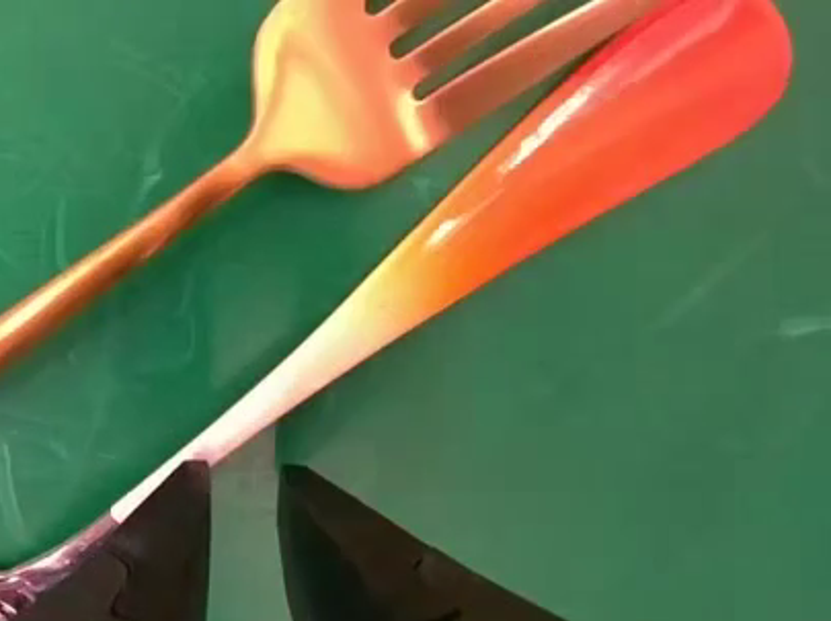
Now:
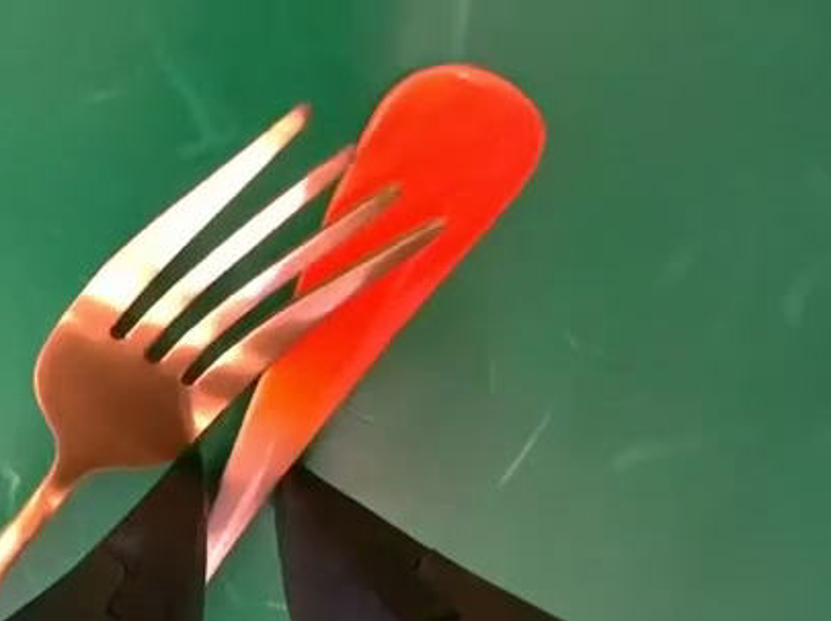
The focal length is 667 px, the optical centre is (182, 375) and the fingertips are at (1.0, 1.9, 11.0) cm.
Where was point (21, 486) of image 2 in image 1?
[162, 183]
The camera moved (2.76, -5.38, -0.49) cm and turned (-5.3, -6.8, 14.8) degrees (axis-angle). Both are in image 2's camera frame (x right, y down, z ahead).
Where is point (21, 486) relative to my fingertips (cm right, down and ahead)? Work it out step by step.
In image 1: (162, 183)
Lens distortion: small
Corrected for the turn = (162, 183) rotated by (5.3, 6.8, -14.8) degrees = (183, 117)
Parallax in y = 117 − 486 = -369 px
Pixels from centre = 117 − 375 = -258 px
Depth = (focal length × move down − pixels from centre × move ahead) ÷ parallax = (667 × (-5.38) − (-258) × (-0.49)) ÷ (-369) = (-3588.46 − 126.42) ÷ (-369) = -3714.88 ÷ (-369) = 10.1 cm
Right of the camera = (x − centre x) × depth ÷ focal length = (21 − 182) × 10.1 ÷ 667 = -2.4 cm
Down from the camera = (y − centre y) × depth ÷ focal length = (486 − 375) × 10.1 ÷ 667 = 1.7 cm
From the fingertips = (right, down, depth) − fingertips = (-2.4, 1.7, 10.1) − (1.0, 1.9, 11.0) = (-3.4, -0.2, -0.9) cm
Would the fingertips close on that exact spot? maybe
